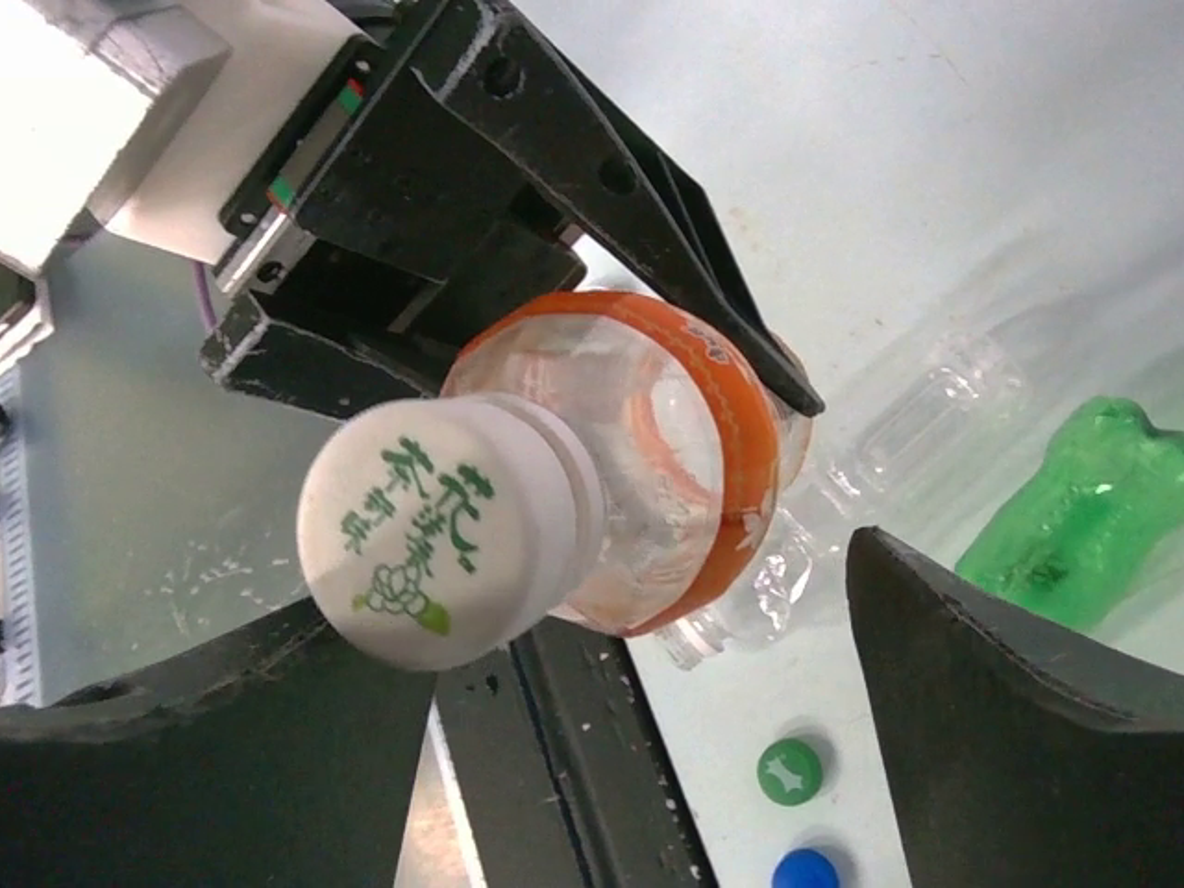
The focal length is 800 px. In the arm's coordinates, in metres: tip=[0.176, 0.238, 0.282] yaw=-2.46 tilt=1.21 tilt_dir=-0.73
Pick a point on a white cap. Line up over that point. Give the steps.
White cap: pixel (450, 518)
Where the gripper would land: (646, 540)
Error right in the picture ≈ 0.007 m, ignoring height (the point only appears left of the landing spot because of the viewpoint)
Error up in the picture ≈ -0.010 m, ignoring height (the point only appears above the landing spot because of the viewpoint)
Picture right, in the arm's axes = (cos(yaw), sin(yaw)) = (cos(-2.46), sin(-2.46)) = (-0.777, -0.630)
Picture up, in the arm's axes = (-sin(yaw), cos(yaw)) = (0.630, -0.777)
Move = error right * picture right + error up * picture up = 0.007 * (-0.777, -0.630) + (-0.010) * (0.630, -0.777) = (-0.012, 0.003) m
New position = tip + move = (0.176, 0.238) + (-0.012, 0.003) = (0.164, 0.241) m
Distance to move = sqrt((-0.012)^2 + 0.003^2) = 0.012 m
Lined up to begin with (within 0.02 m)? 0.012 < 0.02, so yes
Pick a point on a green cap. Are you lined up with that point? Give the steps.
Green cap: pixel (789, 763)
Where the gripper would land: (646, 540)
Error right in the picture ≈ -0.043 m, ignoring height (the point only appears right of the landing spot because of the viewpoint)
Error up in the picture ≈ -0.061 m
Picture right, in the arm's axes = (cos(yaw), sin(yaw)) = (cos(-2.46), sin(-2.46)) = (-0.777, -0.630)
Picture up, in the arm's axes = (-sin(yaw), cos(yaw)) = (0.630, -0.777)
Move = error right * picture right + error up * picture up = -0.043 * (-0.777, -0.630) + (-0.061) * (0.630, -0.777) = (-0.005, 0.074) m
New position = tip + move = (0.176, 0.238) + (-0.005, 0.074) = (0.171, 0.312) m
Distance to move = sqrt((-0.005)^2 + 0.074^2) = 0.074 m
Lined up (within 0.02 m)? 0.074 >= 0.02, so no
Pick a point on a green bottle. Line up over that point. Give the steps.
Green bottle: pixel (1114, 489)
Where the gripper would land: (646, 540)
Error right in the picture ≈ 0.107 m
Error up in the picture ≈ 0.049 m
Picture right, in the arm's axes = (cos(yaw), sin(yaw)) = (cos(-2.46), sin(-2.46)) = (-0.777, -0.630)
Picture up, in the arm's axes = (-sin(yaw), cos(yaw)) = (0.630, -0.777)
Move = error right * picture right + error up * picture up = 0.107 * (-0.777, -0.630) + 0.049 * (0.630, -0.777) = (-0.052, -0.105) m
New position = tip + move = (0.176, 0.238) + (-0.052, -0.105) = (0.124, 0.133) m
Distance to move = sqrt((-0.052)^2 + (-0.105)^2) = 0.117 m
Lined up to begin with (within 0.02 m)? 0.117 >= 0.02, so no
